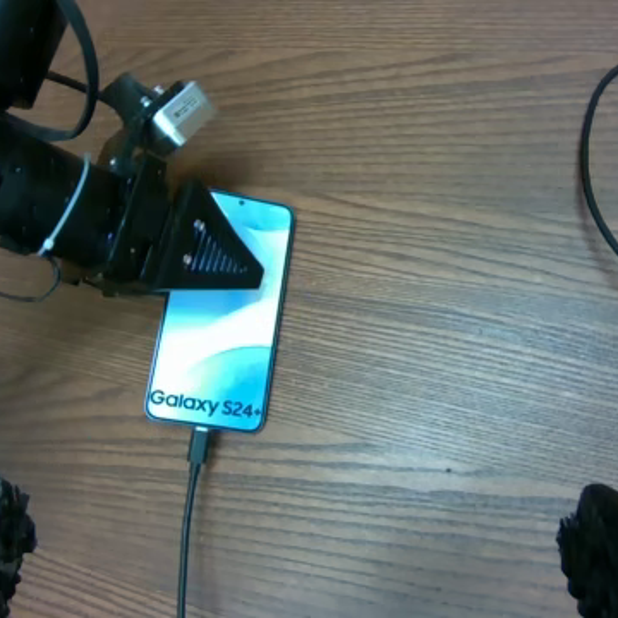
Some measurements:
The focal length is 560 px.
Quick one: fingertip distance to the phone in centimeters?
=> 28.1
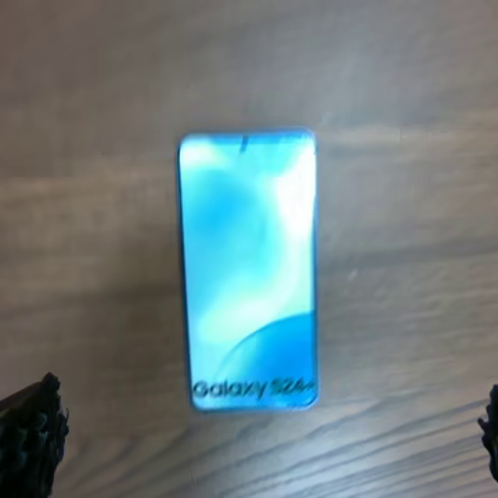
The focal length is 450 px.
Quick one: fingertip distance to the phone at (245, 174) in centimeters?
=> 17.3
